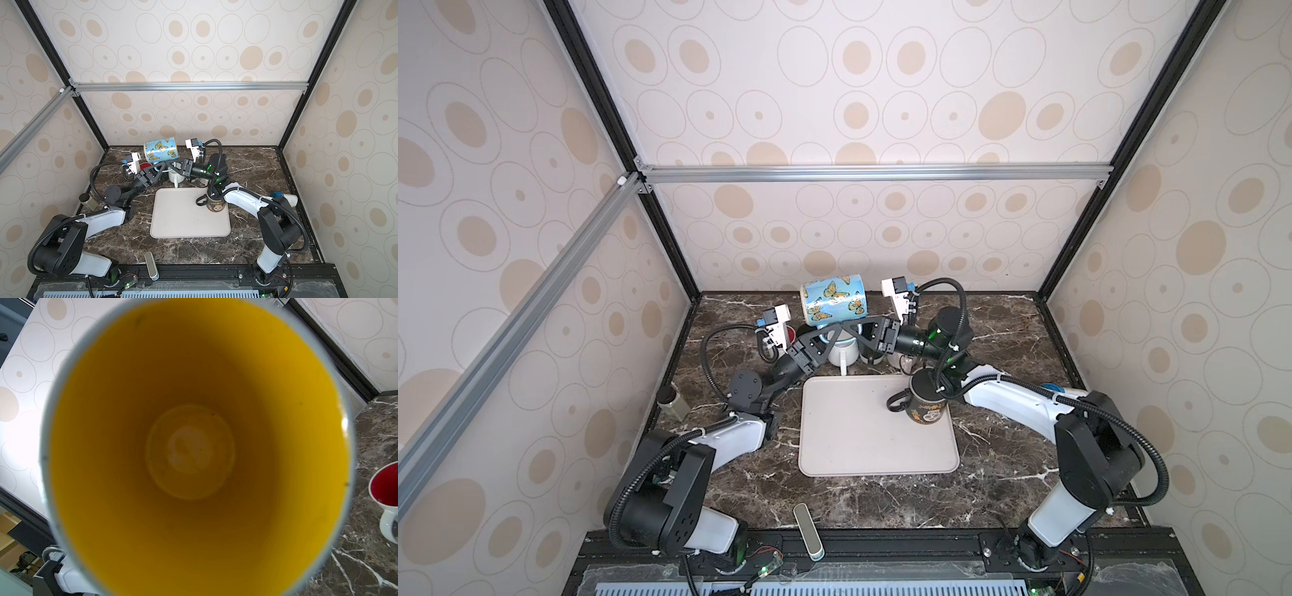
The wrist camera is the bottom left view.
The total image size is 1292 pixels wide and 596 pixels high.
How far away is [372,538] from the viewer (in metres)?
0.340

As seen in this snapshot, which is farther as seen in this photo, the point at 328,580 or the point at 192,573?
the point at 328,580

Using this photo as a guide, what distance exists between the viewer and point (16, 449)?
24.65 inches

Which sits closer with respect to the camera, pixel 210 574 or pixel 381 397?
pixel 210 574

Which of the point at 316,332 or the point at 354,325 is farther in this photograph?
the point at 316,332

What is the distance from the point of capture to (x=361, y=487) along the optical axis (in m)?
0.416

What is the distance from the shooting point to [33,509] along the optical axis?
2.176 feet

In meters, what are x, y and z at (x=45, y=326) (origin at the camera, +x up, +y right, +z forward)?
(0.341, -0.463, 0.565)

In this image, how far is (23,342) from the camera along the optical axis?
570 millimetres

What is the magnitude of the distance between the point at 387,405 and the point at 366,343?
0.531 feet

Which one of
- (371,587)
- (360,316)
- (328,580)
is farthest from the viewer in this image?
(360,316)

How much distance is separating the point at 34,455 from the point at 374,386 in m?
1.119

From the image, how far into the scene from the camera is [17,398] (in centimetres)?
59.8

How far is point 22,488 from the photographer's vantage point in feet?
2.132

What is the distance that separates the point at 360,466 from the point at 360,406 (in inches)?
10.70

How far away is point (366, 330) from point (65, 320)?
2.722ft

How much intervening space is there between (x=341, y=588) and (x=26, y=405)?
36.56 inches

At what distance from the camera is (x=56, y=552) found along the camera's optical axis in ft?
1.018

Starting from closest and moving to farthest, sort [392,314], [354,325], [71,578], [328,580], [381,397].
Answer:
[71,578] → [328,580] → [392,314] → [354,325] → [381,397]

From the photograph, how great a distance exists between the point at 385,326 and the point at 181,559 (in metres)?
0.639

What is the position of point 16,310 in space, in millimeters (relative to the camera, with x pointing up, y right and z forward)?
(1165, -1667, 1713)

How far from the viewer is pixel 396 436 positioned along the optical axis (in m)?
0.426

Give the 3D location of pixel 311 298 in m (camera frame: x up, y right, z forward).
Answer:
(0.377, 0.304, 0.513)
